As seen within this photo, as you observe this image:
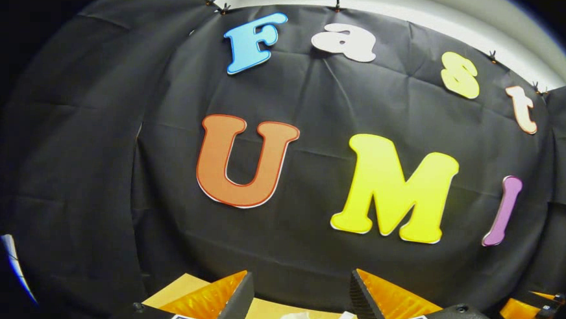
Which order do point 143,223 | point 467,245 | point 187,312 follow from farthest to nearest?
point 143,223, point 467,245, point 187,312

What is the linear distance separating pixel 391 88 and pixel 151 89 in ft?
2.64

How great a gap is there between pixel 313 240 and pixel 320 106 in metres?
0.42

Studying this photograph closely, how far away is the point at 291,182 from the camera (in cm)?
53.6

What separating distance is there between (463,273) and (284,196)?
65.8cm

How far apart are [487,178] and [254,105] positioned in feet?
2.50

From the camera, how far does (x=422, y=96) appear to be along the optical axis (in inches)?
19.87

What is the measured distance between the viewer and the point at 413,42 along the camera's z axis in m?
0.54

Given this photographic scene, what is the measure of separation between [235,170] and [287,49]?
48.2 centimetres

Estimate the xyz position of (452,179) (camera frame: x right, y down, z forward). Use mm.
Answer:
(466, 46, 435)

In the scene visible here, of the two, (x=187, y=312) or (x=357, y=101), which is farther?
(x=357, y=101)

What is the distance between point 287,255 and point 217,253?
0.22 meters

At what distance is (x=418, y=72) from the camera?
521 mm

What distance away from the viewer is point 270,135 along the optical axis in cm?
57.1

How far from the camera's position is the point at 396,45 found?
21.97 inches

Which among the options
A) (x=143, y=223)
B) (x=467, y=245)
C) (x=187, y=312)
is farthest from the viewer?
(x=143, y=223)

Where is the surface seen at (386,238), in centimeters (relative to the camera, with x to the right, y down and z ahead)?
(26.9, 23.0, 45.5)

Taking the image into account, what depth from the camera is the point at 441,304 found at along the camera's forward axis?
1.237ft

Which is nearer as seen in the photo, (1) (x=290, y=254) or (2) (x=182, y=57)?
(1) (x=290, y=254)

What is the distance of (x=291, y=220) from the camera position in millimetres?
521

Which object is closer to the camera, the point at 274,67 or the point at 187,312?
the point at 187,312

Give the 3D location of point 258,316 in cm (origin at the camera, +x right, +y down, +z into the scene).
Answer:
(-8.8, 47.6, 41.3)

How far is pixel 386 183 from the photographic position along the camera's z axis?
0.47 metres
